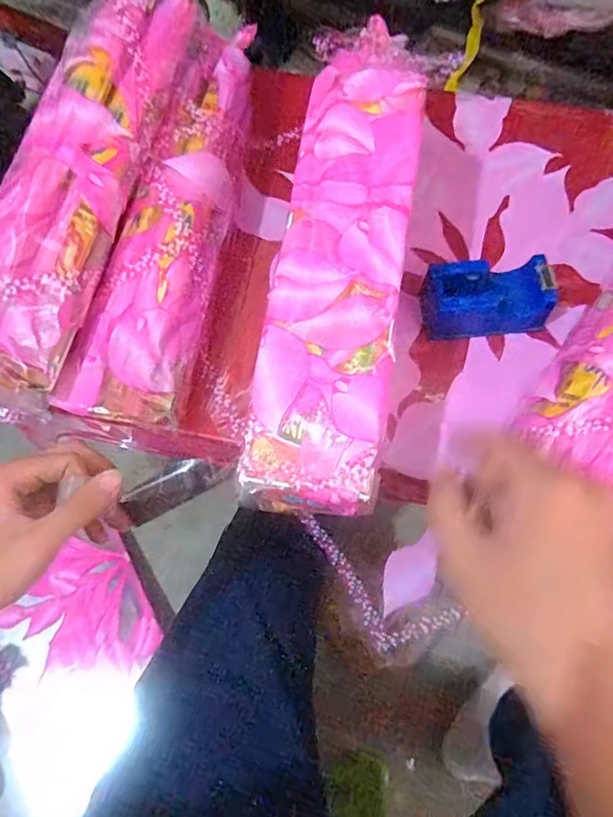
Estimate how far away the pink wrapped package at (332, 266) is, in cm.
36.4
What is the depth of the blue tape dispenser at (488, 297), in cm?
45.5
